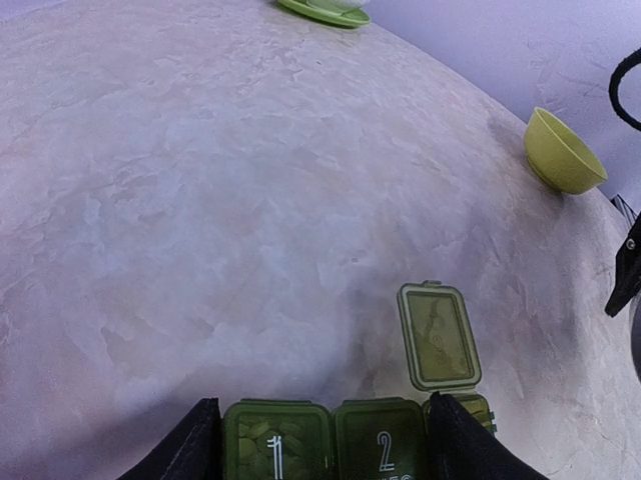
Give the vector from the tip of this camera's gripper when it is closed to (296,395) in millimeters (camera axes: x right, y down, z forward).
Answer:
(-10, 2, 19)

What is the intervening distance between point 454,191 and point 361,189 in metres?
0.079

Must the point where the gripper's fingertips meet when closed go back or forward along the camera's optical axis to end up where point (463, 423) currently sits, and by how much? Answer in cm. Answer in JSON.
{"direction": "back", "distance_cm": 2.1}

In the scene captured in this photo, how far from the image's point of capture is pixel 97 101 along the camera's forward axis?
167mm

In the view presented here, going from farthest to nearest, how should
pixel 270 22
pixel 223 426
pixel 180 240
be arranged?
pixel 270 22
pixel 180 240
pixel 223 426

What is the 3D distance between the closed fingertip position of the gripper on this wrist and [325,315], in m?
0.048

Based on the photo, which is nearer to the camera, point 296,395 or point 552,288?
point 296,395

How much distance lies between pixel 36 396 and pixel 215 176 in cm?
12.3

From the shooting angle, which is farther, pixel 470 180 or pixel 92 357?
pixel 470 180

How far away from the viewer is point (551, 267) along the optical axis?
0.742 ft

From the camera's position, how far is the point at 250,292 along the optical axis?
0.132 metres

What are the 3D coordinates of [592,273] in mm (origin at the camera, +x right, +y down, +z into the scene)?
(241, 29, 251)

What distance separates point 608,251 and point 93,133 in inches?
18.19

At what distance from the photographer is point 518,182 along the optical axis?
0.291 metres

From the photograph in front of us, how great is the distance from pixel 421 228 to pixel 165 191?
0.134 m

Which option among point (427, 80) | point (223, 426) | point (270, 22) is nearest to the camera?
point (223, 426)

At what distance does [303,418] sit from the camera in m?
0.083

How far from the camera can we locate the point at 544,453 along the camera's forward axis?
127mm

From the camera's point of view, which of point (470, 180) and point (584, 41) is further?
point (584, 41)

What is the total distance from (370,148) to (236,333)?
154 mm

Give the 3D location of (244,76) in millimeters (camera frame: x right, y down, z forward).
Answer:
(-56, -119, 233)

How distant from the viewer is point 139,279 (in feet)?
0.387

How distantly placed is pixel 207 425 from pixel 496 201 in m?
0.249

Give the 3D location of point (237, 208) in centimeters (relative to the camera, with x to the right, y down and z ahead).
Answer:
(-3.8, -1.4, 15.6)

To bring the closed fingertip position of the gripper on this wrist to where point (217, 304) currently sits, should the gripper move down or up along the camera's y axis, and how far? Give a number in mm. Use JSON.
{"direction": "up", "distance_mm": 27}

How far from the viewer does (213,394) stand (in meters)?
0.104

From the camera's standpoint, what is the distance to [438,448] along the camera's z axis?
84 mm
